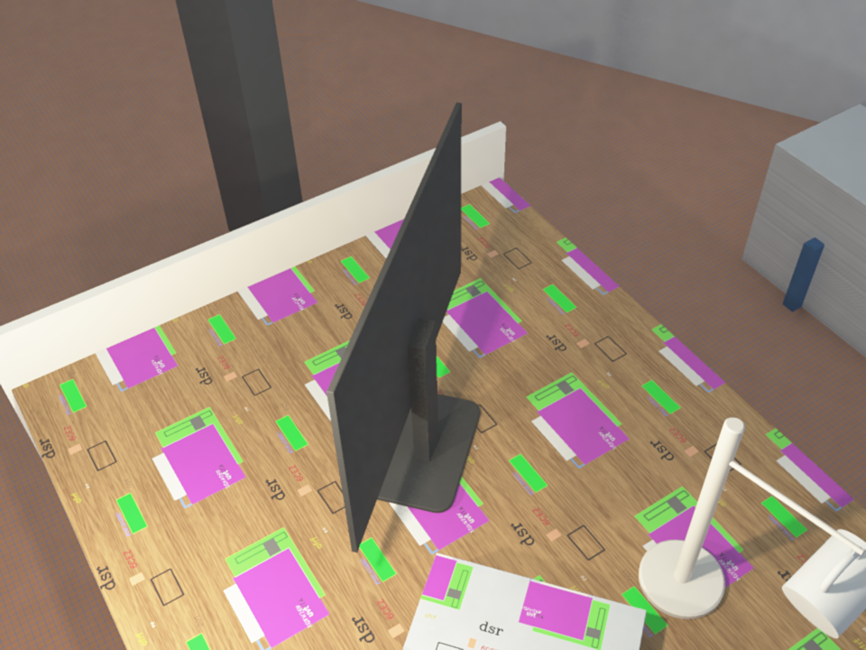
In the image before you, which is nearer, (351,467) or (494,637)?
(351,467)

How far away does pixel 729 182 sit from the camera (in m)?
3.08

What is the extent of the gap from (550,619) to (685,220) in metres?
1.90

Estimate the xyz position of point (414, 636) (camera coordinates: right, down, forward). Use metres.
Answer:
(-0.025, 0.414, 1.298)

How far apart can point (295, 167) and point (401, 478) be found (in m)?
1.19

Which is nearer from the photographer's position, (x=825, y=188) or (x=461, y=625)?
(x=461, y=625)

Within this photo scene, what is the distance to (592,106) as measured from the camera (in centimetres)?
336.6

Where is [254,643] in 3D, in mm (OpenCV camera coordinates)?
(-247, 441, 1352)

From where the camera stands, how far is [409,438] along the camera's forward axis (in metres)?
1.57

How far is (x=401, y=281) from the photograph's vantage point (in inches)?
49.11

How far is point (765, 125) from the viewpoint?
128.89 inches

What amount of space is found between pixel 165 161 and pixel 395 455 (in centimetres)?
199.4

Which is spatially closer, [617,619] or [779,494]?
[779,494]

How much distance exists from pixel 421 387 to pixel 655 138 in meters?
2.11

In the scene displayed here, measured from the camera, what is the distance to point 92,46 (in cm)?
369.0

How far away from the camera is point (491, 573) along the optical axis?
135.7cm

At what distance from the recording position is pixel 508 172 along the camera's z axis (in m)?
3.13
